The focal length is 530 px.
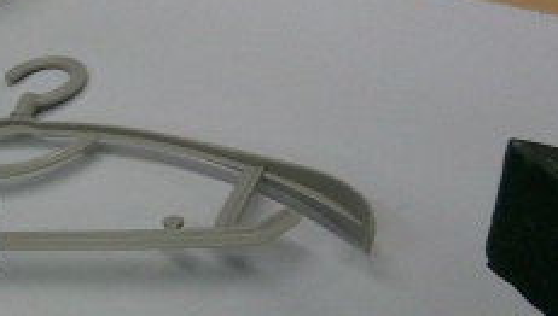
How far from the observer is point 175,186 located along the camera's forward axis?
11.39 inches

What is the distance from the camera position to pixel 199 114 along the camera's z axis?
33.2 centimetres

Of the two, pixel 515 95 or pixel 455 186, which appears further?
pixel 515 95

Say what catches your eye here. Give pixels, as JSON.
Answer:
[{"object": "hanger", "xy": [165, 165]}]

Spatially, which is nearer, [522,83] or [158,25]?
[522,83]

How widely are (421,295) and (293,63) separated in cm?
18.3

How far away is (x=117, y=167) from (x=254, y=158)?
81mm

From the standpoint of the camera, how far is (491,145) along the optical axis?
31.0 cm

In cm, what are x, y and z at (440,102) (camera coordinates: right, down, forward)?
(9.6, -3.4, 33.7)

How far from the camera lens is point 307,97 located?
0.342 meters

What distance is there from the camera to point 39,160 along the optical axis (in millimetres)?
297

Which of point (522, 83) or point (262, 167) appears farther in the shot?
point (522, 83)

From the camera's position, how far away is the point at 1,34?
0.409 metres

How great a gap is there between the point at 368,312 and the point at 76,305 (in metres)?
0.132

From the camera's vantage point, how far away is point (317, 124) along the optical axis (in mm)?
324

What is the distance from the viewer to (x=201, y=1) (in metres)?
0.436

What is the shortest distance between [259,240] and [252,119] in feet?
0.298

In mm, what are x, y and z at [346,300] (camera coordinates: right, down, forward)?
(28, 62, 243)
